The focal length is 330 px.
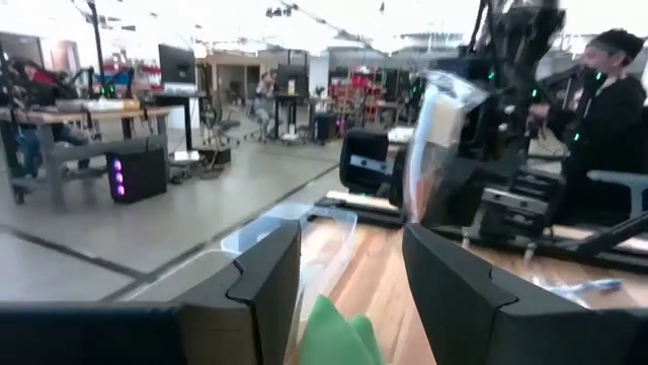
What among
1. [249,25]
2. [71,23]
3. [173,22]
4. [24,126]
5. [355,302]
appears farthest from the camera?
[249,25]

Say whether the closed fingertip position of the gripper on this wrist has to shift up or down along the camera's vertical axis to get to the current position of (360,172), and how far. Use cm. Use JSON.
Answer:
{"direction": "up", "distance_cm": 3.1}

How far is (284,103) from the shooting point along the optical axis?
606.9cm

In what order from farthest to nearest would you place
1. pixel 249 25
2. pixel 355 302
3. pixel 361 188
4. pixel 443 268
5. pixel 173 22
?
pixel 249 25 > pixel 173 22 > pixel 355 302 > pixel 361 188 > pixel 443 268

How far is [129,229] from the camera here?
263.6 cm

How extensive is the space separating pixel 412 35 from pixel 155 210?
14.991 feet

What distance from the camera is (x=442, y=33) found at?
519.7 cm

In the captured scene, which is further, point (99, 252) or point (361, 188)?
point (99, 252)

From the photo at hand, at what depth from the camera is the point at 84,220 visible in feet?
9.050

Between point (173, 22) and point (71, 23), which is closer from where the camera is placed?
point (71, 23)

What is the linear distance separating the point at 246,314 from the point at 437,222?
0.691ft

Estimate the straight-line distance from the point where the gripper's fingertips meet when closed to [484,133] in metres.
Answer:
0.222

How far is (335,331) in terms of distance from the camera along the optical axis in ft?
1.165

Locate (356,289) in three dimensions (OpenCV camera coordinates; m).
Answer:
(0.045, 0.152, 0.479)

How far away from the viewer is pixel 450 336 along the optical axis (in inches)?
2.97

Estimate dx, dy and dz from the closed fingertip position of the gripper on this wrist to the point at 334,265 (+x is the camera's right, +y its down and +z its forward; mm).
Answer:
(3, 106, 403)

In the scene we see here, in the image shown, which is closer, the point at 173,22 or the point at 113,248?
the point at 113,248

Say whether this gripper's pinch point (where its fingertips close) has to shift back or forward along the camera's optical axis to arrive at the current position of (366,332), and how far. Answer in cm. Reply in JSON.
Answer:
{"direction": "forward", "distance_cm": 25.2}

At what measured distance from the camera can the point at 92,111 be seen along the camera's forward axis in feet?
9.851

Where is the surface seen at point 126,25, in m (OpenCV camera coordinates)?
(-2.825, -2.247, 4.579)

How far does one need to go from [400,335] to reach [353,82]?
5686mm

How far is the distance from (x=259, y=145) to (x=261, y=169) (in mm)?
1645

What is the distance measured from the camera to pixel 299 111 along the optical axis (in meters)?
6.142

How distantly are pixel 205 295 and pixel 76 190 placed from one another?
13.957ft

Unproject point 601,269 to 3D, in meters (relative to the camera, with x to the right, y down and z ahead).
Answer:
(0.474, 0.144, 0.557)

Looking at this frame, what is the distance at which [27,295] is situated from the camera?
1.779 m

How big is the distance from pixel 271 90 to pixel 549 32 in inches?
228.69
